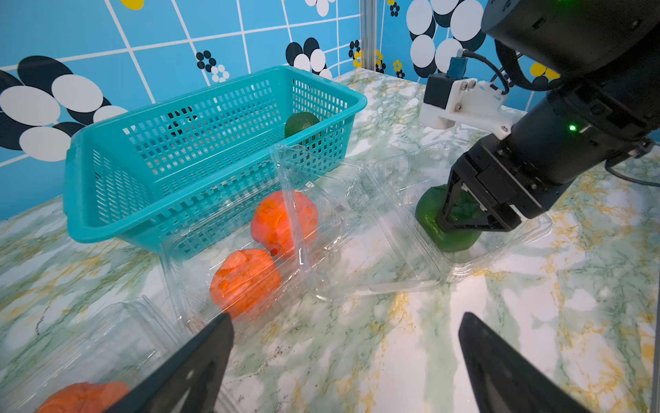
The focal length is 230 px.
what's the in-plane offset to the green fruit at x=303, y=119 from the tool tip's line
Reply in plain English.
Shift it 6 cm to the left and 2 cm up.

For alignment with the container at x=416, y=171, what lateral step should the arm take? Reply in plain English.
Looks like 13 cm to the right.

side-to-side offset of the teal basket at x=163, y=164 from fingertips
Reply in plain English.
Estimate: 31 cm to the left.

Estimate how much forward motion is left before the fingertips draw even with the container at x=416, y=171. Reply in plain English.
I'd say 30 cm.

how far in front of the tool tip is the teal basket, along the approach
Reply in plain English.
Around 32 cm forward.

